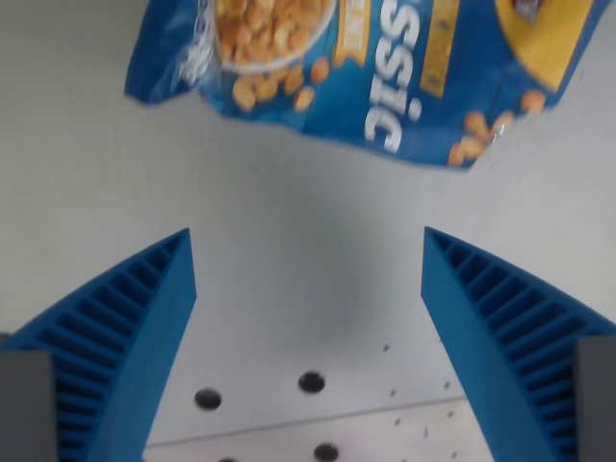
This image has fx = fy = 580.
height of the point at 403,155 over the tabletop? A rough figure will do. ~2 centimetres.
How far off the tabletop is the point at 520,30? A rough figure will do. ~3 centimetres.
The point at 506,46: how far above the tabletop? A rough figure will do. ~3 centimetres.
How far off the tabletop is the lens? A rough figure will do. ~31 centimetres.
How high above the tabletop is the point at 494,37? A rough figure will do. ~3 centimetres.
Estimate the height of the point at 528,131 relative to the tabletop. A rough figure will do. ~0 centimetres.
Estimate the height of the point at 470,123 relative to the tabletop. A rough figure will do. ~3 centimetres.
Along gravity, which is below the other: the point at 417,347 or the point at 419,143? The point at 417,347.
